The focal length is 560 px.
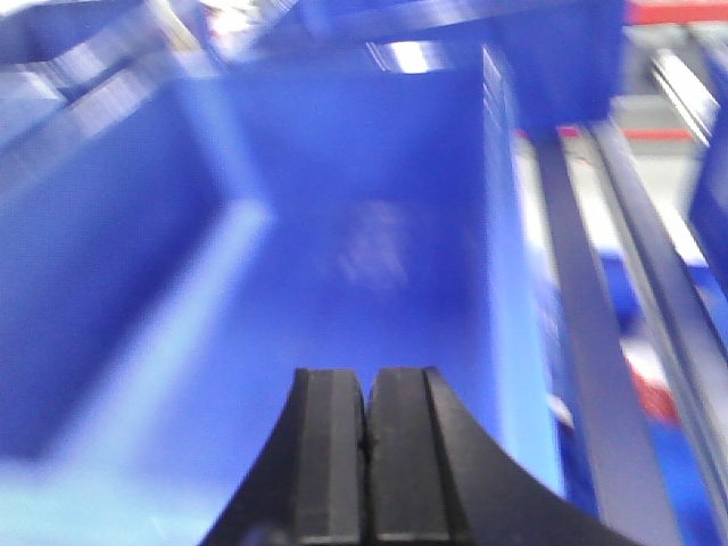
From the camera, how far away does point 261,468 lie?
8.7 centimetres

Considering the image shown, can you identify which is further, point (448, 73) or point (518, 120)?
point (518, 120)

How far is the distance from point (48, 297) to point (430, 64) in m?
0.38

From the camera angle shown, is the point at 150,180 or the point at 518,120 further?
the point at 518,120

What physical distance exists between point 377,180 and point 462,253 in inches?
5.16

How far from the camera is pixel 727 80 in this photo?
45.9cm

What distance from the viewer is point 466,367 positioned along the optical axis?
435 mm

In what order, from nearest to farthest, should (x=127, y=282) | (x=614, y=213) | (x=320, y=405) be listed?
(x=320, y=405) < (x=127, y=282) < (x=614, y=213)

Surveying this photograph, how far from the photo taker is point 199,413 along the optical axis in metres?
0.42

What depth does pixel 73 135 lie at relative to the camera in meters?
0.45

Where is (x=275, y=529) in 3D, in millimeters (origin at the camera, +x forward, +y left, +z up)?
(72, 11, -35)

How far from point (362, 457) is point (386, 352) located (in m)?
0.37

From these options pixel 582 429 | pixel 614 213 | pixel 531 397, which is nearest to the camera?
pixel 531 397

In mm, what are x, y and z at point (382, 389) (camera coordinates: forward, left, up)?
(109, -4, -26)

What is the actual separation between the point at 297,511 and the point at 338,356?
0.39 meters

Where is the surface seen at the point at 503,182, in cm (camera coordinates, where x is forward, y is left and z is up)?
(34.4, -8.5, 4.4)

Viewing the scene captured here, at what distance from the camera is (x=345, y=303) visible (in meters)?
0.51

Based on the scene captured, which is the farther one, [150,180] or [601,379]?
[150,180]

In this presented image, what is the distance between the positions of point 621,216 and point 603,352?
0.22 metres

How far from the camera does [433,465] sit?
3.50 inches

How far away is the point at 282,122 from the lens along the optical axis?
590 mm

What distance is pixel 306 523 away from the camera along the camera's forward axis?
0.07 meters

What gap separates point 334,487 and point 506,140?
1.126ft
